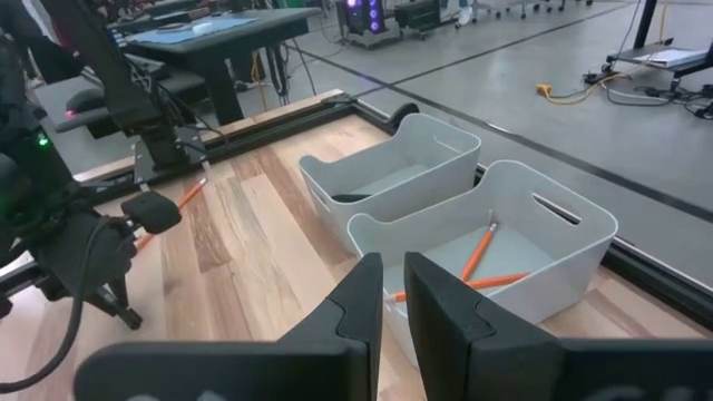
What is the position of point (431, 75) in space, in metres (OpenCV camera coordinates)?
(0.729, -1.246, 3.532)

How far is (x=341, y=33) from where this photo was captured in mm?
5039

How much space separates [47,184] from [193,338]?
186 mm

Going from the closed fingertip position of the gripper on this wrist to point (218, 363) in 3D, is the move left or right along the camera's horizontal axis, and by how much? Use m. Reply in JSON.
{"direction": "left", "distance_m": 0.024}

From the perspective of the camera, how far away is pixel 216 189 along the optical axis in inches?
23.10

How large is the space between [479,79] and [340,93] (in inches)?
107.87

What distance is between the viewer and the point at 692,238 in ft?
4.749

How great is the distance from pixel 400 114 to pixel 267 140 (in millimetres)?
260

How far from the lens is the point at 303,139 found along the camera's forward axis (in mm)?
690

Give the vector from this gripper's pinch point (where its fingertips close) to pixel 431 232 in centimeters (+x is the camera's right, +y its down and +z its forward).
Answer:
(6.8, 1.3, 27.5)

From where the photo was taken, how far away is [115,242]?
0.318 meters

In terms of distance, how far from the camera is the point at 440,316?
0.073 meters

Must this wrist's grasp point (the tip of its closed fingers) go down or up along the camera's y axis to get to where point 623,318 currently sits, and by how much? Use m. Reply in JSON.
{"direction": "down", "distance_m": 0.080}

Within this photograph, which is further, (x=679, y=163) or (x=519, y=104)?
(x=519, y=104)

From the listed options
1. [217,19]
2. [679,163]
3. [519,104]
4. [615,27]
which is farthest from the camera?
[615,27]

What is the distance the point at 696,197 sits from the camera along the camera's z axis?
1.631m

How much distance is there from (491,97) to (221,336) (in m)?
2.967

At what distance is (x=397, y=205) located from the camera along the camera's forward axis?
0.385 meters

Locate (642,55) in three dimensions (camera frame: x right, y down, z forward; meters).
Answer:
(2.163, -1.118, 2.713)

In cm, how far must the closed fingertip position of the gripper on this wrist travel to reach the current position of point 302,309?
27.9

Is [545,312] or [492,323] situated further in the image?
[545,312]

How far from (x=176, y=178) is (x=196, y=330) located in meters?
0.358

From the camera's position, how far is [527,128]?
2.392 metres

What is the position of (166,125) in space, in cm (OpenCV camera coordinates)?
(-32.2, -13.0, 60.6)

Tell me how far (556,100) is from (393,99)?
126.3cm

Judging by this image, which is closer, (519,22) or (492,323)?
(492,323)

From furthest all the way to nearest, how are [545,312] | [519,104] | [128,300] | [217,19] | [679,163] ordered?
[519,104]
[679,163]
[217,19]
[128,300]
[545,312]
